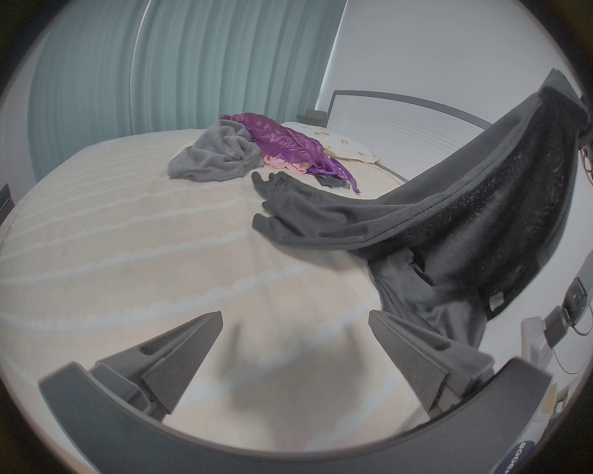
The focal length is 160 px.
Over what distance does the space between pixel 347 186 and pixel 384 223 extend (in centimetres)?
31.7

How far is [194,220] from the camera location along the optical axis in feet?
0.682

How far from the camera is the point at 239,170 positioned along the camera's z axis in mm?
328

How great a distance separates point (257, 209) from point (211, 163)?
0.470ft

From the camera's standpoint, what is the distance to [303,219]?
0.221 metres

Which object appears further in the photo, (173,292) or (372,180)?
(372,180)

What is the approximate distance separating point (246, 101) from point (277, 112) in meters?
0.320

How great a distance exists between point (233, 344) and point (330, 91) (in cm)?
173.2

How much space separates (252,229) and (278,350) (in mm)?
154

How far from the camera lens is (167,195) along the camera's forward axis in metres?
0.236

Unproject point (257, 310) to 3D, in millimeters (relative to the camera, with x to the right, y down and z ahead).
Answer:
(-36, 69, 139)

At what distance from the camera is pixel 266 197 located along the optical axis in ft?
0.920

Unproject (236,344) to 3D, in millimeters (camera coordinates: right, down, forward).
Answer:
(-49, 89, 112)

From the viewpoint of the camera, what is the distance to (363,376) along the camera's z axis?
0.346ft

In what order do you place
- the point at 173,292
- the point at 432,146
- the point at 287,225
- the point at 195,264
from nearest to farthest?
the point at 173,292
the point at 195,264
the point at 287,225
the point at 432,146

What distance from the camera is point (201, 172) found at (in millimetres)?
276

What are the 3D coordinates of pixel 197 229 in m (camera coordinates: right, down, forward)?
(-0.134, -0.010, 0.197)

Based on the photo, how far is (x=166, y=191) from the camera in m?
0.243

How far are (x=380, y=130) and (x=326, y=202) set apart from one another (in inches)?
33.58

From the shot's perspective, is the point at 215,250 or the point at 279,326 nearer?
the point at 279,326

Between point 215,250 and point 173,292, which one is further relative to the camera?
point 215,250

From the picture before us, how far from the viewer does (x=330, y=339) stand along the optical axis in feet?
0.426

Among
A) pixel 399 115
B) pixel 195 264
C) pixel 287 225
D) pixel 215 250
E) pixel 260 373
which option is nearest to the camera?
pixel 260 373
